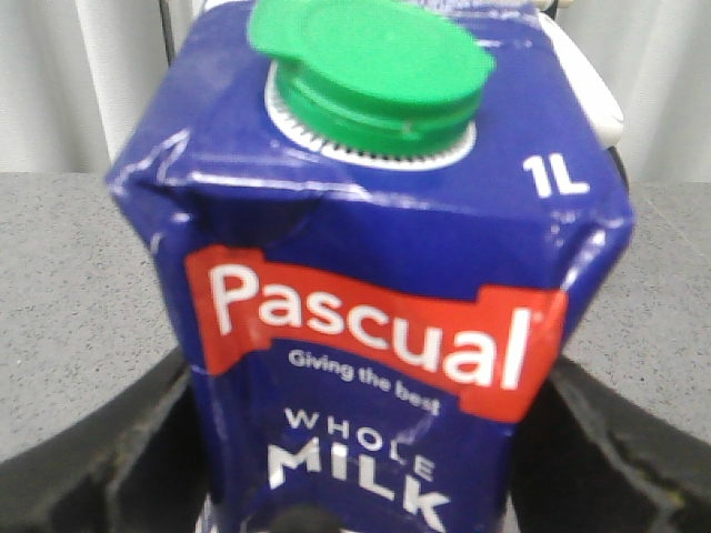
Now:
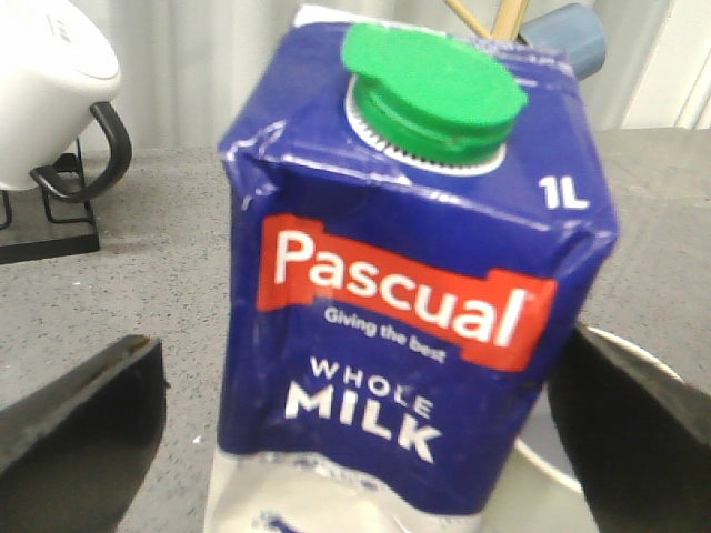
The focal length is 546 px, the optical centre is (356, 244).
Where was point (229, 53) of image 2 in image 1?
[625, 94]
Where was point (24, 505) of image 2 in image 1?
on the gripper
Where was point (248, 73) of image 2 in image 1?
[639, 114]
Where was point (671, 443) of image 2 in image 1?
on the gripper
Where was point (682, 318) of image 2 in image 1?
out of view
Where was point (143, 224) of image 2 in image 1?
hidden
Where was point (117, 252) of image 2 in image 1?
hidden
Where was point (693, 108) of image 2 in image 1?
out of view
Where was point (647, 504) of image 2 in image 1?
on the gripper
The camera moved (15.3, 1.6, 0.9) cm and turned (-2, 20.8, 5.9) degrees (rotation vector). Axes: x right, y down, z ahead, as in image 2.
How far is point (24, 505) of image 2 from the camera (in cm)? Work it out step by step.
In image 1: it moves with the camera, so can't triangulate
Depth ≈ 6.2 cm
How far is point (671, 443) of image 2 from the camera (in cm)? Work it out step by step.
In image 1: it moves with the camera, so can't triangulate
Depth ≈ 7.2 cm
